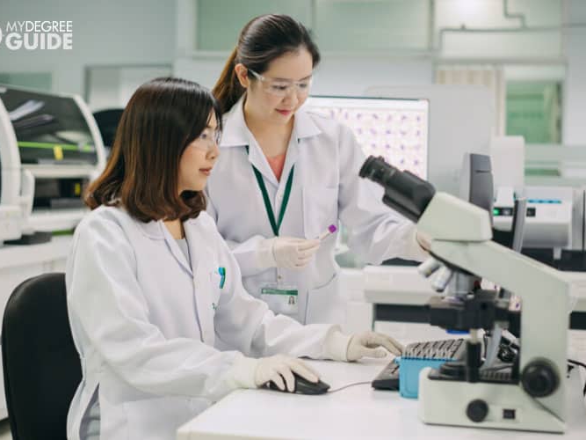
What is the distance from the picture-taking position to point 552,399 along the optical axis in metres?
1.03

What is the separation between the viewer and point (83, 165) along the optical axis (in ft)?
11.7

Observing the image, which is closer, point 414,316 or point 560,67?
point 414,316

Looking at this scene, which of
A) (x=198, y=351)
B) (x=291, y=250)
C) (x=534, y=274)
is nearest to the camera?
(x=534, y=274)

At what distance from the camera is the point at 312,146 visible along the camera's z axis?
184 centimetres

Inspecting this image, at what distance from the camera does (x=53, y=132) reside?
137 inches

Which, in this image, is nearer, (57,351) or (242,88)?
(57,351)

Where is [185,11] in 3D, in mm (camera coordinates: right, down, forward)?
(-884, -1720, 5998)

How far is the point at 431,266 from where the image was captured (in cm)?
109

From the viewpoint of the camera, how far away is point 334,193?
184 centimetres

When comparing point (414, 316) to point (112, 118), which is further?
point (112, 118)

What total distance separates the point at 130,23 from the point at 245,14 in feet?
3.60

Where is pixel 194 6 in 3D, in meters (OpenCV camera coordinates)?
(-0.82, -1.77, 6.03)

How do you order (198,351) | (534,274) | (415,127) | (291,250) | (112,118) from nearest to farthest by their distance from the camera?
(534,274) → (198,351) → (291,250) → (415,127) → (112,118)

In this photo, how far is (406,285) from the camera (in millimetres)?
2733

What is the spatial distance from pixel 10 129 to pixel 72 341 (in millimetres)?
1926

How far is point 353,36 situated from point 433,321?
16.8 feet

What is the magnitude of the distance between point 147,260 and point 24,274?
194 cm

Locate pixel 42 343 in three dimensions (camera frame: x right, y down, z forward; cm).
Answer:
(-46, 23, 133)

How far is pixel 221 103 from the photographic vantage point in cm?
189

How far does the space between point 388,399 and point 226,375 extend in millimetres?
269

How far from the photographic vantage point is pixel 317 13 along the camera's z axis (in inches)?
235

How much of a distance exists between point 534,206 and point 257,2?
3.87m
